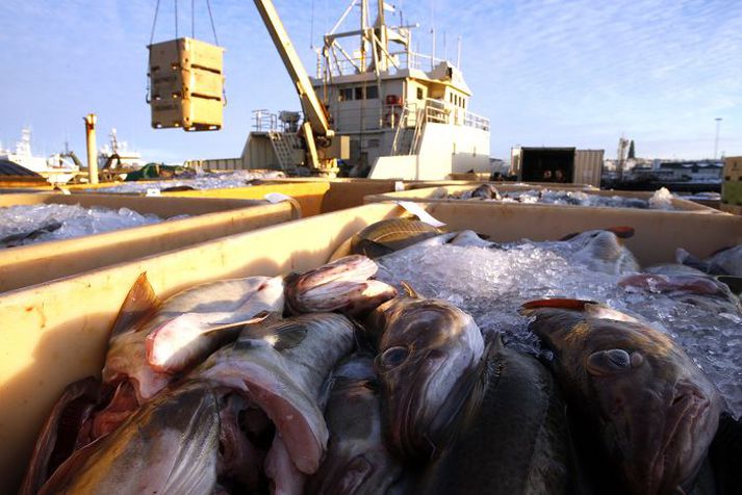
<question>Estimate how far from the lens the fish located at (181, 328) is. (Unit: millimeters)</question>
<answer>~929mm</answer>
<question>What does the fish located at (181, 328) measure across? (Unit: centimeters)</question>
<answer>~17.8cm</answer>
